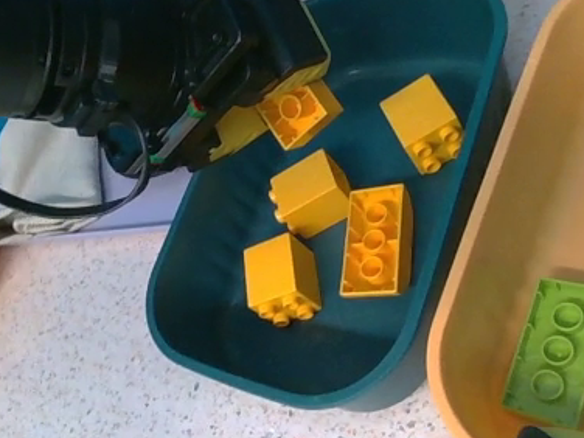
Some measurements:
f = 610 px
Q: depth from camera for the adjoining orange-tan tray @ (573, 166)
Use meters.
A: 0.318 m
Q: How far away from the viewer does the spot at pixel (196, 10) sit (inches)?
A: 9.4 in
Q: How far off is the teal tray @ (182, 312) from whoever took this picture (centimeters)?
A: 35.3 cm
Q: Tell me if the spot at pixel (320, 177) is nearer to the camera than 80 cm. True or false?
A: true
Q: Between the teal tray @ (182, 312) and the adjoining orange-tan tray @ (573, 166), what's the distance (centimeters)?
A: 22.3 cm
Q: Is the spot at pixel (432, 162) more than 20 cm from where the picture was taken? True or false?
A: true
